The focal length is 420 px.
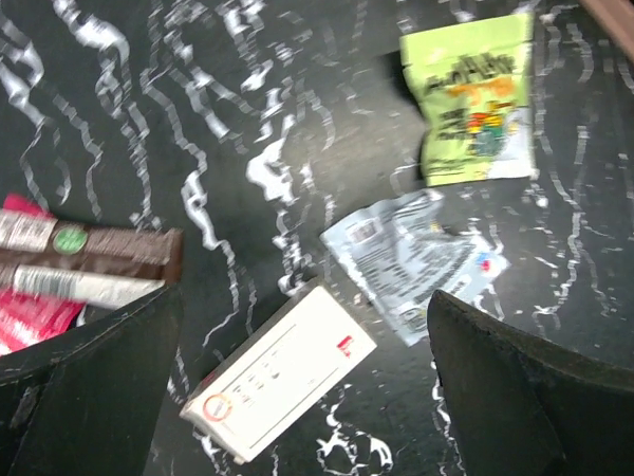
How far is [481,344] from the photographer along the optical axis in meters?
0.102

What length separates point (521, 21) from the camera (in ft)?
0.891

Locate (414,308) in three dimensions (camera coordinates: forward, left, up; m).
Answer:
(0.281, -0.066, -0.048)

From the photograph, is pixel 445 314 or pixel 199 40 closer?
pixel 445 314

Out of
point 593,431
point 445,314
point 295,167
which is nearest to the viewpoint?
point 593,431

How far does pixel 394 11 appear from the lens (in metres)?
0.278

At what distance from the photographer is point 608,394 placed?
6.0 cm

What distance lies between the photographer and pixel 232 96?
0.272 metres

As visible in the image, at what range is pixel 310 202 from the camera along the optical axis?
28.3 centimetres

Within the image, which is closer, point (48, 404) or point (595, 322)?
point (48, 404)

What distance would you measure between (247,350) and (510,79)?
9.65 inches

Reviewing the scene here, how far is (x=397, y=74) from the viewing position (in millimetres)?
282

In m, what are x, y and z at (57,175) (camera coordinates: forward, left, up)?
(0.265, 0.169, 0.041)

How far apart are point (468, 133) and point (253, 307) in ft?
0.597

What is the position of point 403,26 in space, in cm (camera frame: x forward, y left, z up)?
(27.9, -5.8, 14.1)

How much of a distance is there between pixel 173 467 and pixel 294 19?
32.0 cm

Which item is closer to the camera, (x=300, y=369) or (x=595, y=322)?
(x=300, y=369)

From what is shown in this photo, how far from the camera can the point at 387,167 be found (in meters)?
0.287

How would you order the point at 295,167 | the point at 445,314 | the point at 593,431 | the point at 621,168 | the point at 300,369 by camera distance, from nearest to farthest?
the point at 593,431 → the point at 445,314 → the point at 300,369 → the point at 295,167 → the point at 621,168

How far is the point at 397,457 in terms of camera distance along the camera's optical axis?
1.007ft

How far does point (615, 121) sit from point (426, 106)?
0.145m

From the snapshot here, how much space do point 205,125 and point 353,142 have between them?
99 mm

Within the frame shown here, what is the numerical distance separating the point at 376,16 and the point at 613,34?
0.167 meters
